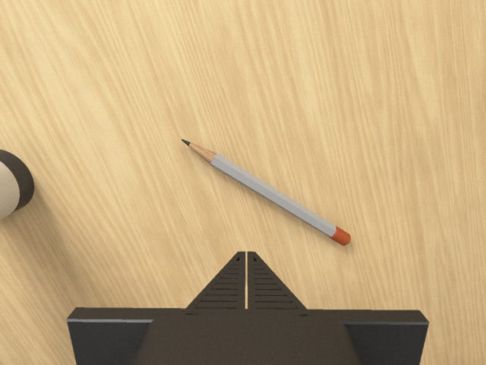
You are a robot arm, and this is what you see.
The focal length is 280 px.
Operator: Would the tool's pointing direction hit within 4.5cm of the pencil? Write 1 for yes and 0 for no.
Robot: 1
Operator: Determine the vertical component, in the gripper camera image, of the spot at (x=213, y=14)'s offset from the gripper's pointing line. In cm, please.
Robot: up: 12.7cm
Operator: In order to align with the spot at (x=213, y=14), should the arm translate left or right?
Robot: left
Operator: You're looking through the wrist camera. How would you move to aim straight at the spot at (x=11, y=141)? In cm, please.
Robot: left: 16.8cm; up: 4.7cm
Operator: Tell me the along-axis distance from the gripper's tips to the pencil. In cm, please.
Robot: 6.8cm
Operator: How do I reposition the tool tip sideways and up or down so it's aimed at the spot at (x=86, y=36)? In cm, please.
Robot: left: 10.4cm; up: 11.4cm
